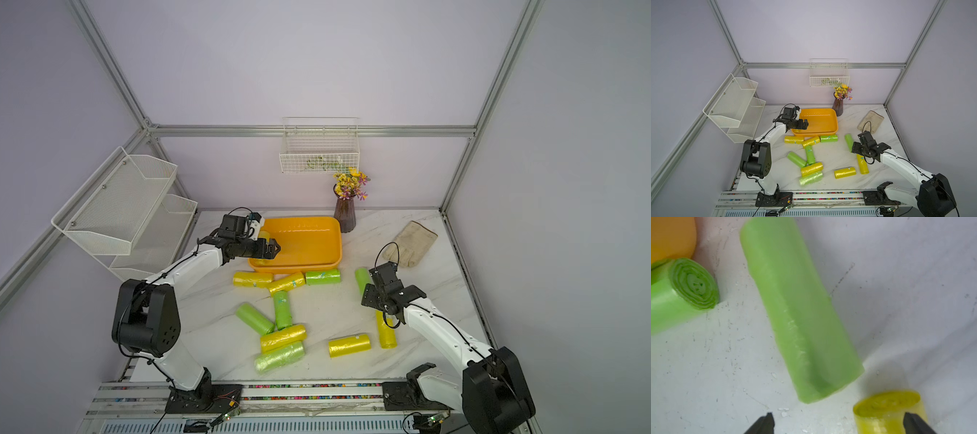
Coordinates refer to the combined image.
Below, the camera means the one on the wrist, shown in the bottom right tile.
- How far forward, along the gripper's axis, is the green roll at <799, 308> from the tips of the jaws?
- 5.9 cm
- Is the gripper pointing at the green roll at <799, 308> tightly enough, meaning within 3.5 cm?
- no
